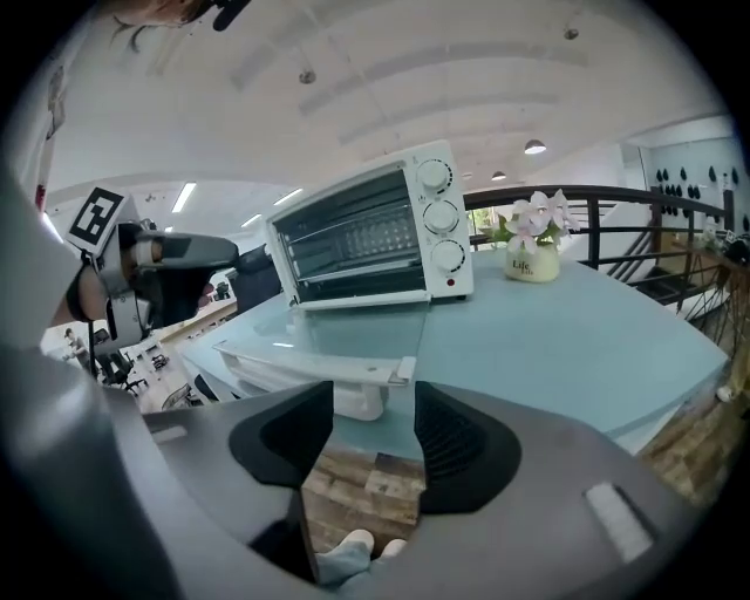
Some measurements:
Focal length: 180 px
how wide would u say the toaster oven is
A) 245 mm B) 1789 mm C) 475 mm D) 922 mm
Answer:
A
